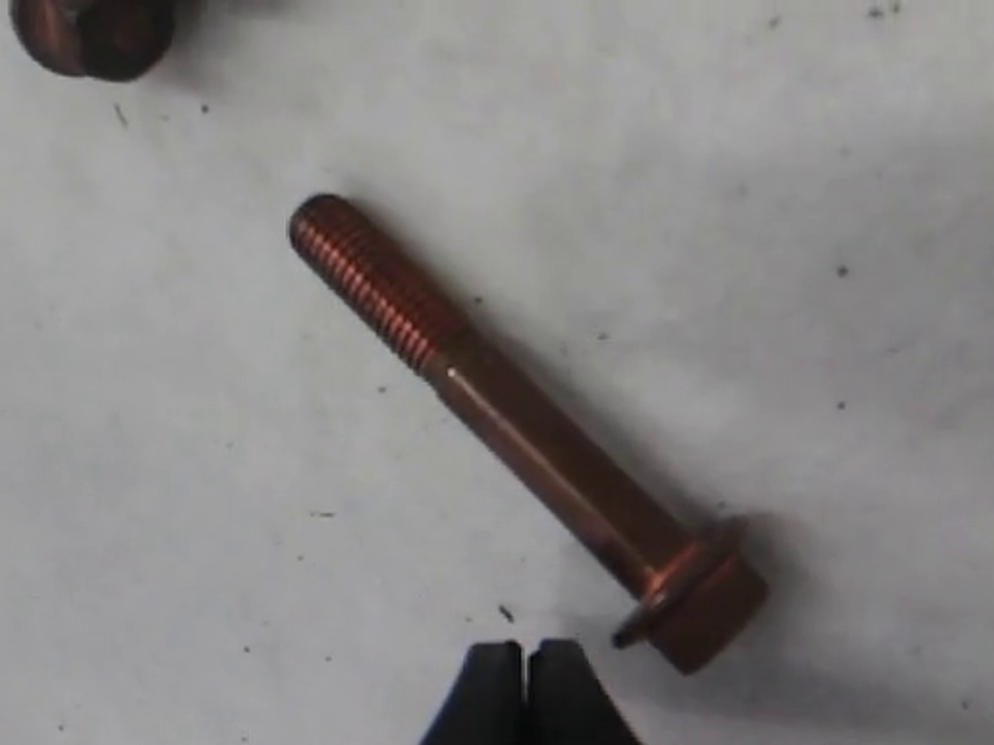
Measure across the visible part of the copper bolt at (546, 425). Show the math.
Real span ≈ 6.7 cm
Endpoints: (380, 220), (726, 646)
Apparent span = √((726 − 380)² + (646 − 220)²) = 549 px
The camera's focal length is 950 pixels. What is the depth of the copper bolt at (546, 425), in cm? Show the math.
Distance = focal length × real span ÷ apparent span = 950 × 6.7 ÷ 549 = 11.6 cm
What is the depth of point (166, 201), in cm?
13.7
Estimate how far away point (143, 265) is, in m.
0.143
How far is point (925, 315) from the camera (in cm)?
9.6
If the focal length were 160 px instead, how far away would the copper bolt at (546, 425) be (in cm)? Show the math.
Distance = focal length × real span ÷ apparent span = 160 × 6.7 ÷ 549 = 2.0 cm
